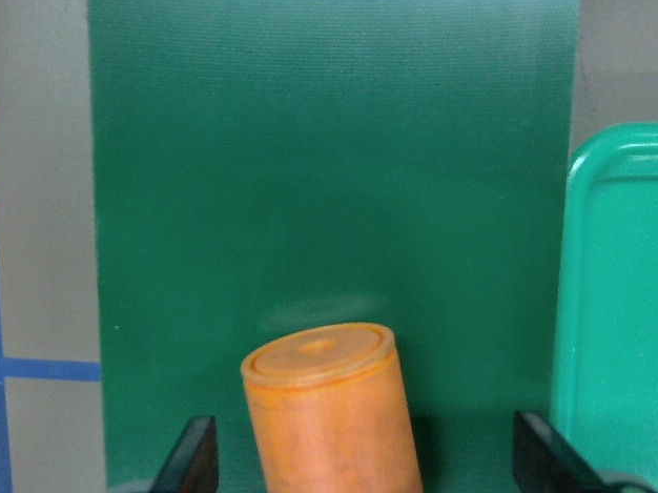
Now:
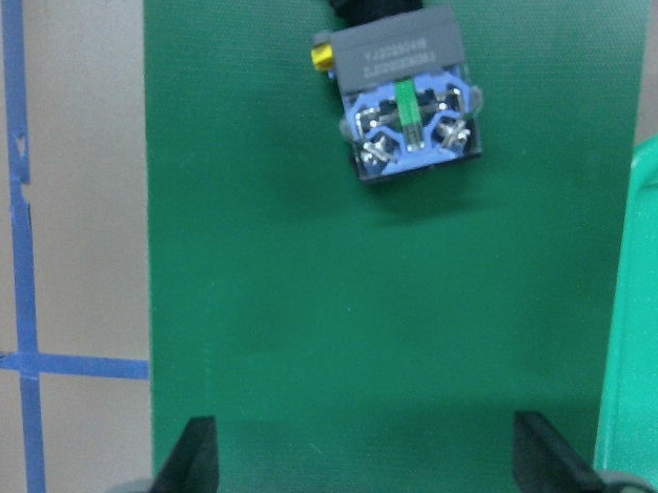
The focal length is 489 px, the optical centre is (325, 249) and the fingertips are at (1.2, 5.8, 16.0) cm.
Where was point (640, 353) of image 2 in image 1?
[600, 346]
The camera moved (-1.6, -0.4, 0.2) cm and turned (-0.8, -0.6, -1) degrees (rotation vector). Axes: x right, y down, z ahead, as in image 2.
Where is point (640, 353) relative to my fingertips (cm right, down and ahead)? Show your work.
Match in image 1: (600, 346)
Lens distortion: small
Corrected for the turn = (600, 346) rotated by (0.8, 0.6, 1) degrees = (604, 344)
Disparity in x = 604 - 640 = -36 px
Pixels from centre = 604 - 325 = 279 px
Depth = (focal length × move right - pixels from centre × move ahead) / disparity = (489 × (-1.6) - 279 × 0.2) / (-36) = (-782.4 - 55.8) / (-36) = -838.2 / (-36) = 23.3 cm
Right of the camera = (x - centre x) × depth / focal length = (640 - 325) × 23.3 / 489 = 15.0 cm
Down from the camera = (y - centre y) × depth / focal length = (353 - 249) × 23.3 / 489 = 5.0 cm
From the fingertips = (right, down, depth) - fingertips = (15.0, 5.0, 23.3) - (1.2, 5.8, 16.0) = (13.8, -0.8, 7.3) cm
Would closing now pinch that exact spot? no
